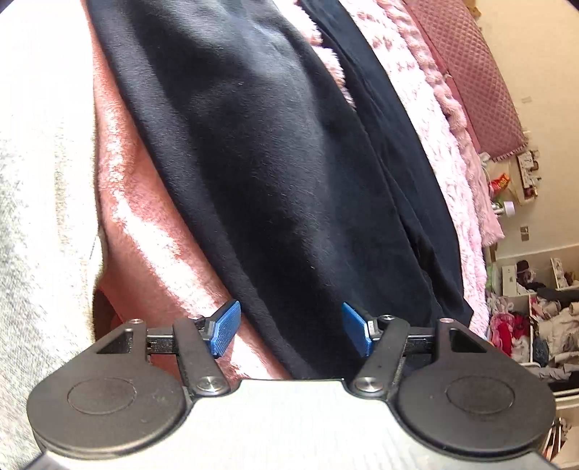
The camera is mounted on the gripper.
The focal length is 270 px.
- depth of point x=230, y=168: 0.12 m
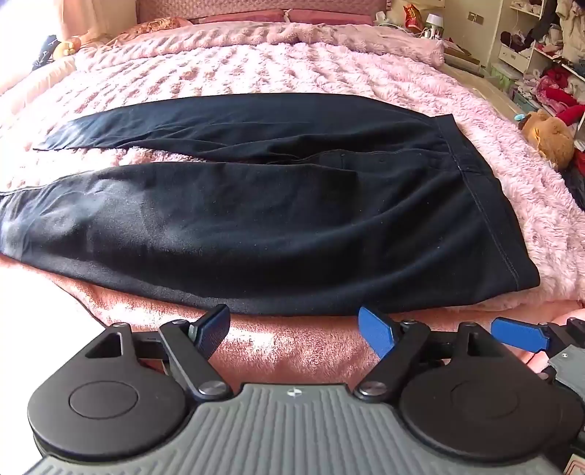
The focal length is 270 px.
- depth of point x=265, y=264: 0.22 m
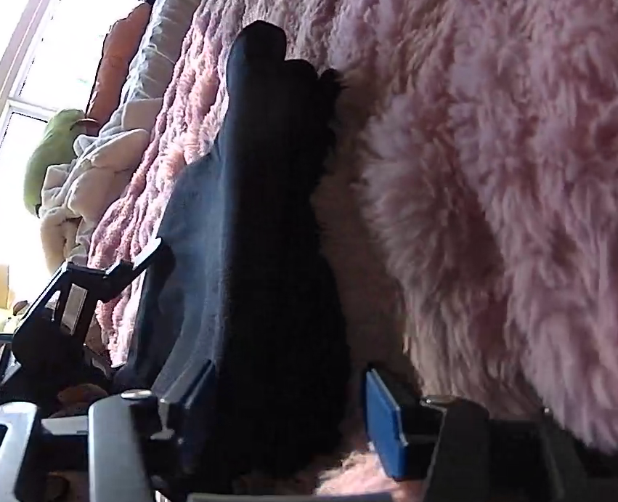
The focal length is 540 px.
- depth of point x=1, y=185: 1.88 m
